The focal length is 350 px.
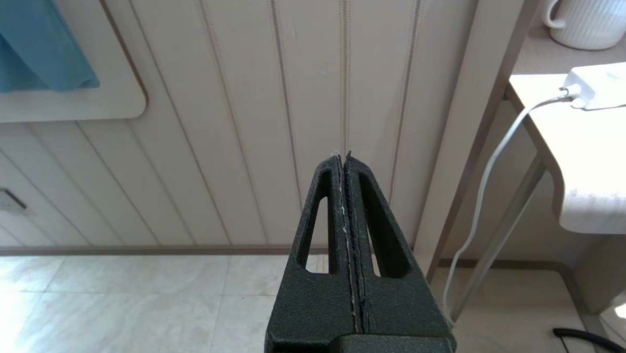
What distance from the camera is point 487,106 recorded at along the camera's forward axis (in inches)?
17.98

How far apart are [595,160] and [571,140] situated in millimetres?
31

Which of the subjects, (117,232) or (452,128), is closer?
(452,128)

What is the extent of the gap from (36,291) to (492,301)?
1.327 m

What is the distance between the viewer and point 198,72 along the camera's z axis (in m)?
0.626

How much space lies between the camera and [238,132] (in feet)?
2.373

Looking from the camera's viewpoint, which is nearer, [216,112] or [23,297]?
[216,112]

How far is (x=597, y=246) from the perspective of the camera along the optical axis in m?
0.903

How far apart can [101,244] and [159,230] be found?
21.4 cm

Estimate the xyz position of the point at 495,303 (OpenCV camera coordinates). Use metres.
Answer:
(0.507, 0.354, 0.944)

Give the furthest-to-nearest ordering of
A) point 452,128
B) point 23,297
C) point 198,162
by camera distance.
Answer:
point 23,297, point 198,162, point 452,128

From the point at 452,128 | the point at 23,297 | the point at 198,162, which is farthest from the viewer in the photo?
the point at 23,297

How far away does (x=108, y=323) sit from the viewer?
921 mm

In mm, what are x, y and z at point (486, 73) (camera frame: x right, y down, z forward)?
(234, -139, 465)

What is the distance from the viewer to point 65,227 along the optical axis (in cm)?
96.9

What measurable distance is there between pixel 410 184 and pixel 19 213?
105.1 centimetres

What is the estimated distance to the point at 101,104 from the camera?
0.661 meters

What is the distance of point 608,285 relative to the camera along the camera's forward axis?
85.1 cm

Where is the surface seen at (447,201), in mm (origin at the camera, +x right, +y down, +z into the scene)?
(254, 47, 649)

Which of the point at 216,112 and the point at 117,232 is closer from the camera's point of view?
the point at 216,112

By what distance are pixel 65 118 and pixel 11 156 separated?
22.8 centimetres

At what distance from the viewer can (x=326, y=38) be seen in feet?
1.909

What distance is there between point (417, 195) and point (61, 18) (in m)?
0.784
